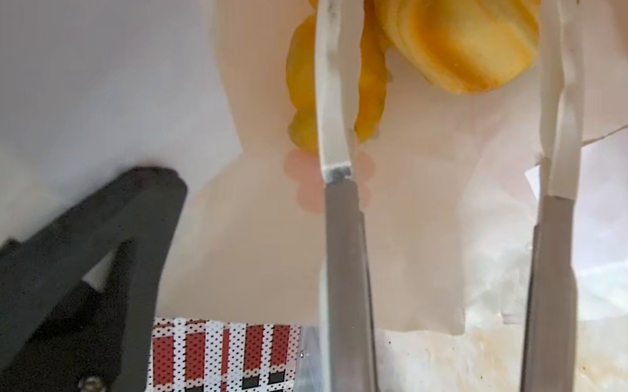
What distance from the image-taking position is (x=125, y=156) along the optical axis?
0.116m

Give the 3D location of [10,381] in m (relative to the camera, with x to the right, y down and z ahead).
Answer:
(-0.068, 0.041, 0.133)

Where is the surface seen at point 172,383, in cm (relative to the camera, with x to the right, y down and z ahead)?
(-16.3, 21.9, 64.8)

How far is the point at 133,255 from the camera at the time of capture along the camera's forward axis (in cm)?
13.1

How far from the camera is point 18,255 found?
0.378ft

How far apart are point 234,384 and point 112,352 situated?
56.0cm

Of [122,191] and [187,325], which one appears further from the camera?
[187,325]

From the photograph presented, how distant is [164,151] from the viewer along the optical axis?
0.401 ft

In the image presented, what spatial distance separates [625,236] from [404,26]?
10.5 centimetres

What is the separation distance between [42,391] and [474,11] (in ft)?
0.496

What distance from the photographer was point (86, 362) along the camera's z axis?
0.148m

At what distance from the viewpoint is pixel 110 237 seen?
0.120 metres

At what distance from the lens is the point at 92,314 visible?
150 millimetres

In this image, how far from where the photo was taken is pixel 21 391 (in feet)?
0.438

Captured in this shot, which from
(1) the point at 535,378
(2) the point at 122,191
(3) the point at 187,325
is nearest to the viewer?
(1) the point at 535,378

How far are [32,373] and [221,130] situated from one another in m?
0.072

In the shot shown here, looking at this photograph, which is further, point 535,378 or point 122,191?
point 122,191
